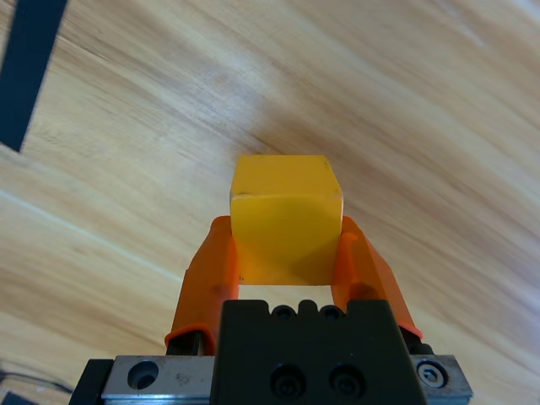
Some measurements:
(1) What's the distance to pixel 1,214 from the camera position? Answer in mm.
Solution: The depth of pixel 1,214 is 192mm.
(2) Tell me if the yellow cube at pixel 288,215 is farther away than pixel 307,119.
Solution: No.
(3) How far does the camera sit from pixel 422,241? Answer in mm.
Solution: The distance between the lens and pixel 422,241 is 196mm.
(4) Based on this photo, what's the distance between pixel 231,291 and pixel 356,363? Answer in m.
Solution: In the real scene, pixel 231,291 and pixel 356,363 are separated by 0.048m, point to point.
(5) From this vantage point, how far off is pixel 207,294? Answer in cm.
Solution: Pixel 207,294 is at a depth of 9.9cm.
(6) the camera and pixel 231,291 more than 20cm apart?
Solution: No.
